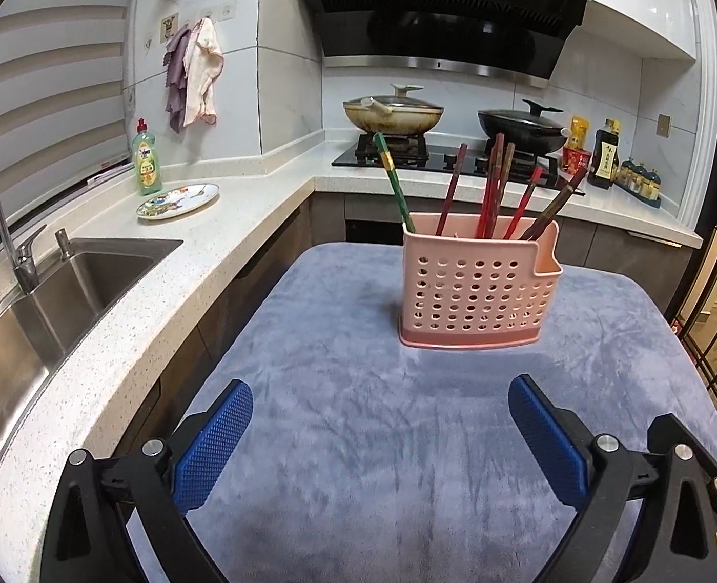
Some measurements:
Point x=177, y=77 has a depth from the camera of 57.3 cm.
Point x=325, y=94 lies at roughly 112.4 cm from the camera.
Between point x=229, y=88 and point x=608, y=393, the one that comes first in depth is point x=608, y=393.
The depth at point x=444, y=411 is 29.1 cm.
From the camera's viewpoint, the farther of point x=147, y=82 and point x=559, y=98 is point x=559, y=98.
distance from point x=444, y=411 to point x=559, y=98 is roughly 135.0 cm
